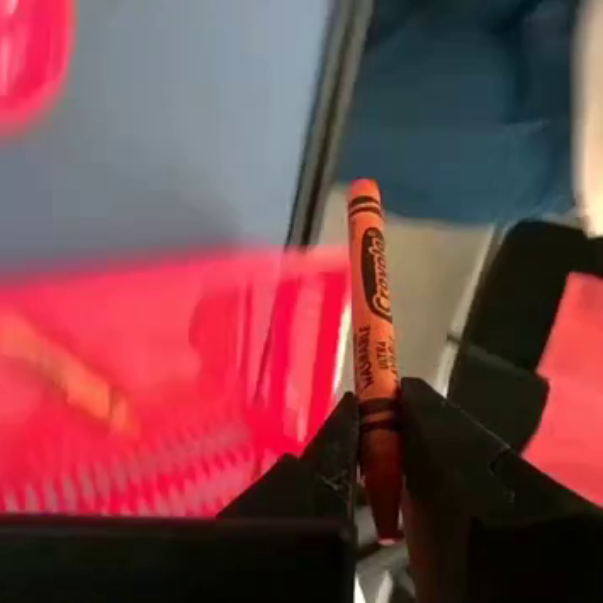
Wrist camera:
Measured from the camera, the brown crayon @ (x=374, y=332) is ten centimetres away.
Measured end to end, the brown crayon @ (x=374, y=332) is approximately seven centimetres.
